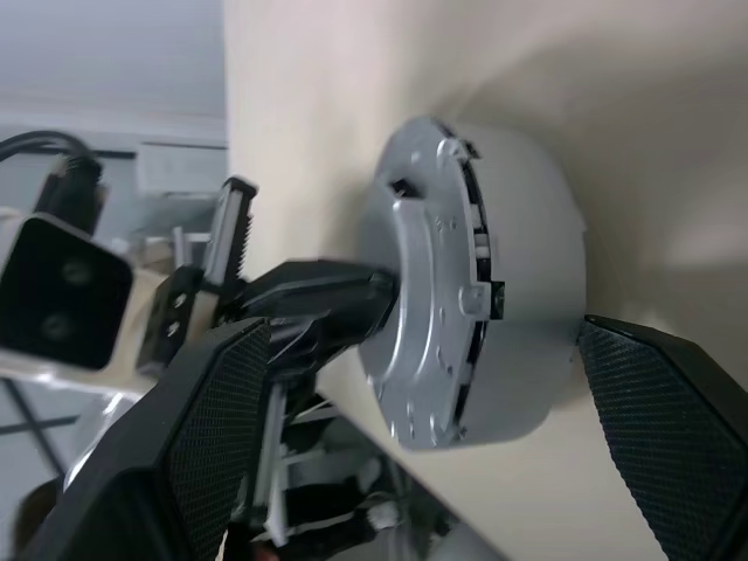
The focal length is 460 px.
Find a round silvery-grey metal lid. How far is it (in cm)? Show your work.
Position in the image: (416, 230)
Endpoints: (419, 118), (427, 446)
Span in pixels = √((427 - 419)² + (446 - 118)²) = 328 px
Physical span ≈ 8.0 cm
Distance = focal length · physical span / span in pixels = 460 · 8.0 / 328 = 11.2 cm
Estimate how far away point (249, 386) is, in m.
0.086
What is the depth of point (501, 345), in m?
0.090
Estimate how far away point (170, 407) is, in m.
0.063
